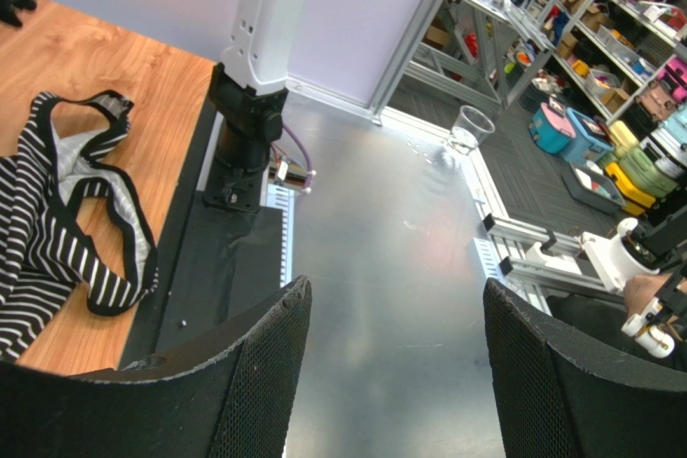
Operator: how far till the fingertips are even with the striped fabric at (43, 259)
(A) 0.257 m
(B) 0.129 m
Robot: B
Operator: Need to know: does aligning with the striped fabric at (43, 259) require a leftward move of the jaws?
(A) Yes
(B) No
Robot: A
